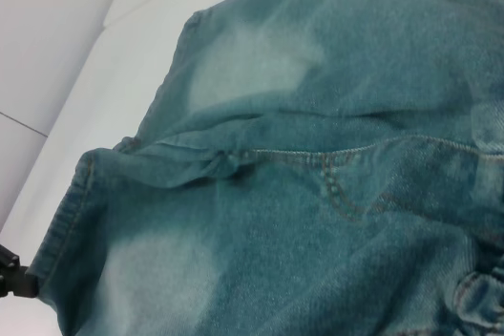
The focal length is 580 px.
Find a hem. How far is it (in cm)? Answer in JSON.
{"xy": [72, 205], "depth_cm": 53.4}
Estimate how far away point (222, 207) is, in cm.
40.1
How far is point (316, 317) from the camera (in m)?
0.253
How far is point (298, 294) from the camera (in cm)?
30.7
